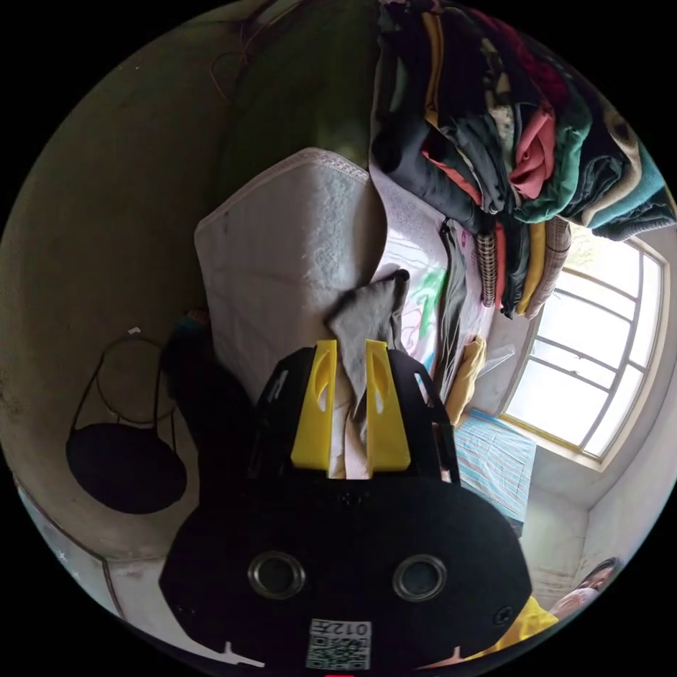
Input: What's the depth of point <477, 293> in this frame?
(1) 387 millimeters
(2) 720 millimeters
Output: 2
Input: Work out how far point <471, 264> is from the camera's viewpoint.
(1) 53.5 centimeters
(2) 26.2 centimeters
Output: 1
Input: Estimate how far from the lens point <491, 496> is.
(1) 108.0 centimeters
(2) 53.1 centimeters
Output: 1
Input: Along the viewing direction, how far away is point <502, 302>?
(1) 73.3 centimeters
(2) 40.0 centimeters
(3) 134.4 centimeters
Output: 1
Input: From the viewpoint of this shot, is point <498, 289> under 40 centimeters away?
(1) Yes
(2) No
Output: 2
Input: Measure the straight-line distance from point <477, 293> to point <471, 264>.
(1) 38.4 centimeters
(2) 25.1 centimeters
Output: 2
